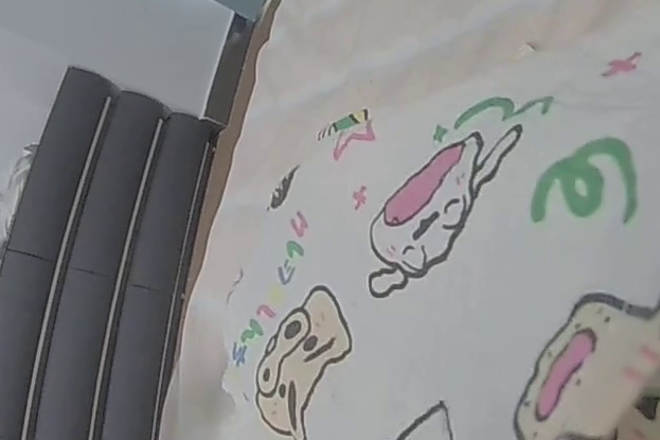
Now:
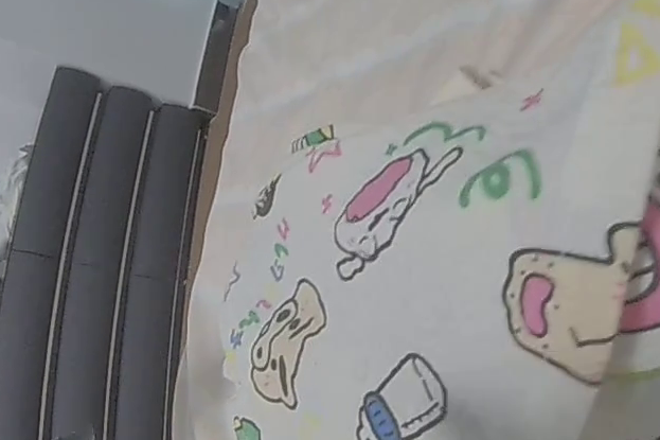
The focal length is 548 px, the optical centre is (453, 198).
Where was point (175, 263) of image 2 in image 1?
[174, 276]
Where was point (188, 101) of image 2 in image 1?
[198, 112]
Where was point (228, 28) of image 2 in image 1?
[244, 41]
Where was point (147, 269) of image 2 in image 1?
[145, 280]
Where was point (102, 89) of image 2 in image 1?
[112, 93]
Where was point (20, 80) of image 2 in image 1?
[30, 78]
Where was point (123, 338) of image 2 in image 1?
[115, 349]
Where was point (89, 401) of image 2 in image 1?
[75, 411]
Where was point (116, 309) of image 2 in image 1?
[110, 318]
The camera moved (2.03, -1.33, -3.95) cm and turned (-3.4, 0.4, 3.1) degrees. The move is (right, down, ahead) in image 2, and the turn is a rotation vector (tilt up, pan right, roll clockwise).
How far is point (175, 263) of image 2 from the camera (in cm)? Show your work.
Same point in image 1: (174, 276)
Lens distortion: too large to triangulate
Depth by eye ≈ 161.5 cm
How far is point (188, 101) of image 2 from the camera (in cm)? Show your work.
Same point in image 1: (198, 112)
Lens distortion: too large to triangulate
Depth by eye ≈ 182.2 cm
